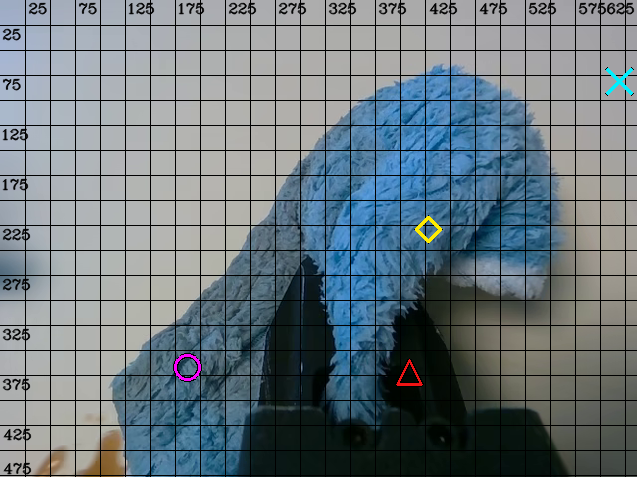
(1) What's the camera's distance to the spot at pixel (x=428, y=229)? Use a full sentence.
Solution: The distance between the camera and the spot at pixel (x=428, y=229) comes out to 8.1 cm.
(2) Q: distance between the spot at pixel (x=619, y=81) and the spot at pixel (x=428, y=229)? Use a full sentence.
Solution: The straight-line distance between the spot at pixel (x=619, y=81) and the spot at pixel (x=428, y=229) is 11.8 cm.
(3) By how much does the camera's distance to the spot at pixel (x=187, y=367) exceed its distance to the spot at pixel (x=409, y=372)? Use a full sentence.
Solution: From the viewpoint, the spot at pixel (x=187, y=367) is farther than the spot at pixel (x=409, y=372) by approximately 2.6 cm.
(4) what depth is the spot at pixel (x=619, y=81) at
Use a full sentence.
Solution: The spot at pixel (x=619, y=81) is at a depth of 14.0 cm.
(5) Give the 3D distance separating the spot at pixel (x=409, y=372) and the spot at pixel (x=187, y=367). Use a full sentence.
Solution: In the real scene, the spot at pixel (x=409, y=372) and the spot at pixel (x=187, y=367) are separated by 5.8 cm, point to point.
